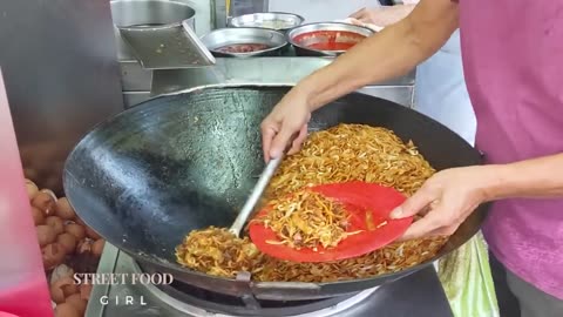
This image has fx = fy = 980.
How far does the large black wok lie from the point of view of this shot?
A. 1.0m
B. 1.8m
=> B. 1.8m
Estimate the camera's range to the metal spatula located at <258, 190>.
A. 0.8m
B. 1.6m
C. 0.2m
D. 0.4m
=> B. 1.6m
How far is the stainless steel bowl located at <245, 39> from me, looking through this camera?
A. 4.0m
B. 1.5m
C. 2.4m
=> C. 2.4m
